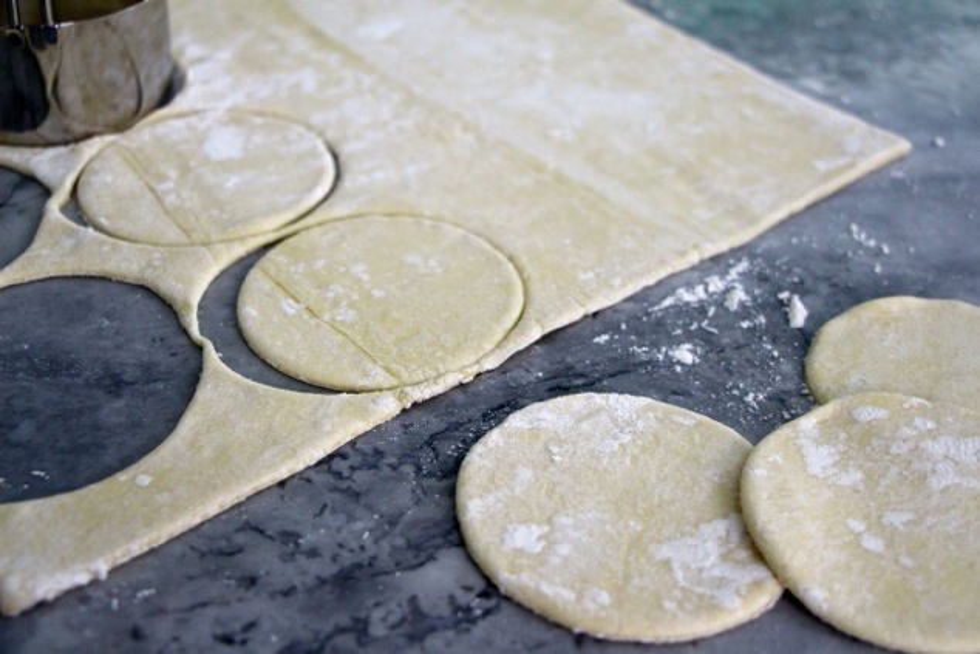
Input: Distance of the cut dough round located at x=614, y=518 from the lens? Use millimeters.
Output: 396 millimeters
